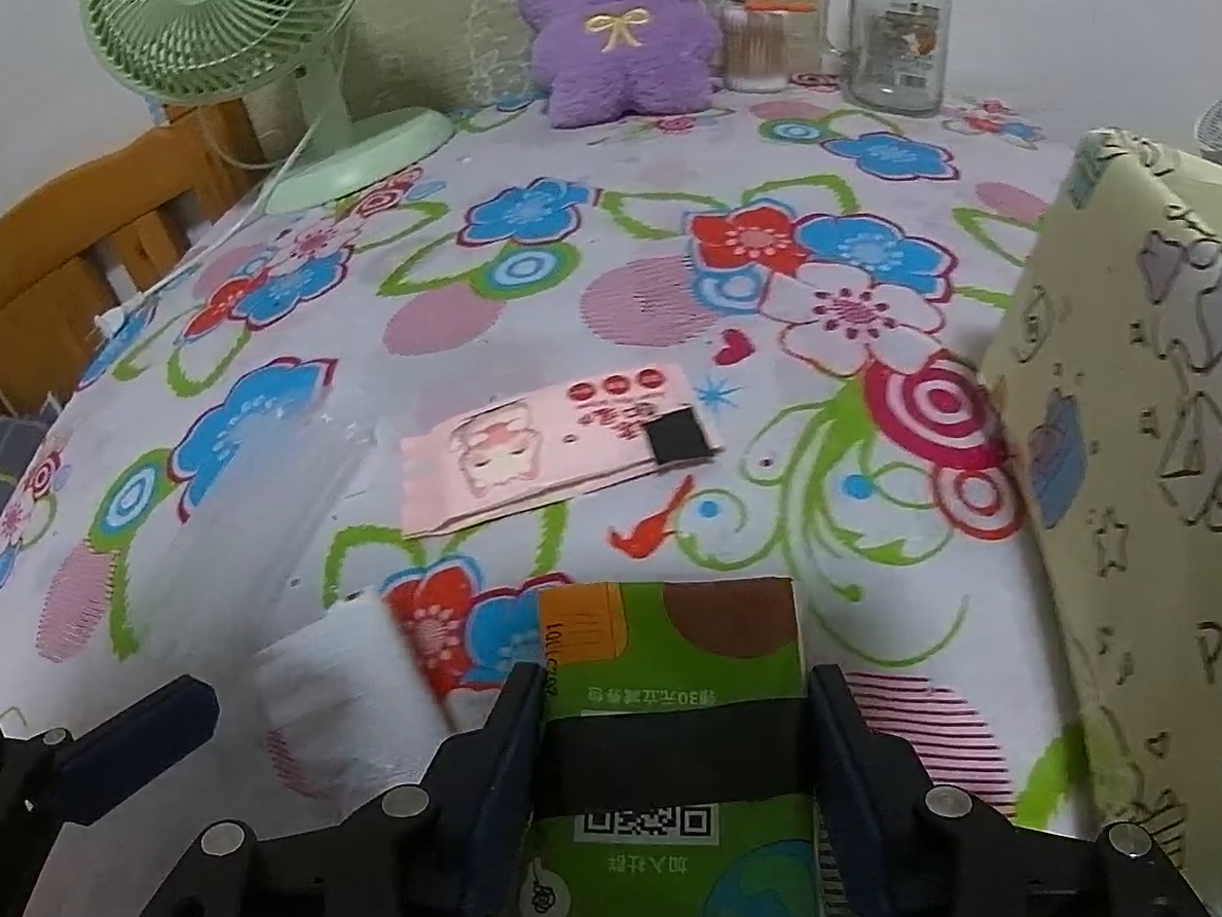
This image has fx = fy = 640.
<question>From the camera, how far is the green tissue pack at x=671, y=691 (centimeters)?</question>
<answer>about 11.0 cm</answer>
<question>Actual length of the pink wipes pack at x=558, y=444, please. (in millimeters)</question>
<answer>about 91 mm</answer>
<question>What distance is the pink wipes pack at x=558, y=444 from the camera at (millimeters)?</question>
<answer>about 175 mm</answer>
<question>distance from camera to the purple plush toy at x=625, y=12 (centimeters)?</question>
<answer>about 33.2 cm</answer>
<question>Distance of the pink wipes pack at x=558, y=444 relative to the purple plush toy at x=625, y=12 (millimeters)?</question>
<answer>about 364 mm</answer>
